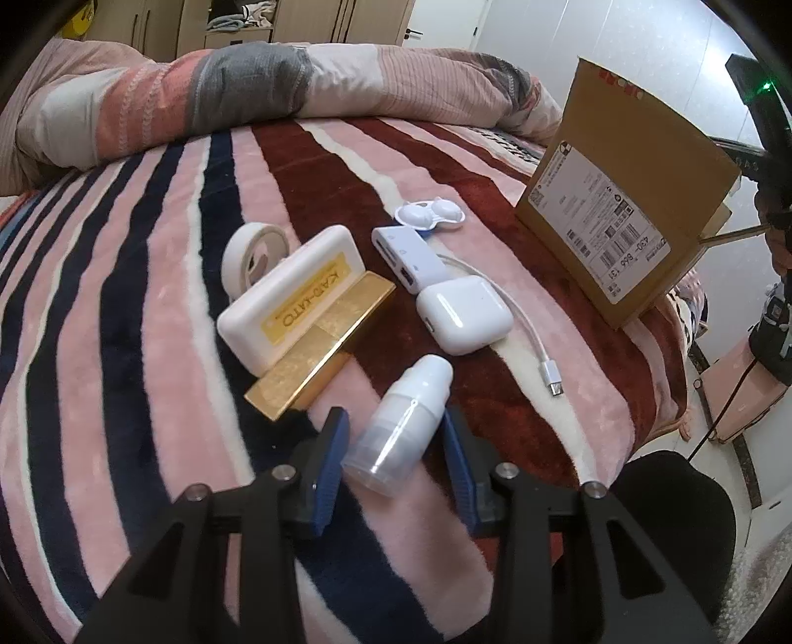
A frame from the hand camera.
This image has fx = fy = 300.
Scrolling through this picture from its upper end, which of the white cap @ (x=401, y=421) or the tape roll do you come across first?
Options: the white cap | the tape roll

the tape roll

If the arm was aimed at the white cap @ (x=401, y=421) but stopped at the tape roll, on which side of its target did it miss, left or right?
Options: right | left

left

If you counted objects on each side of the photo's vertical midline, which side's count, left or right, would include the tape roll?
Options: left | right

left

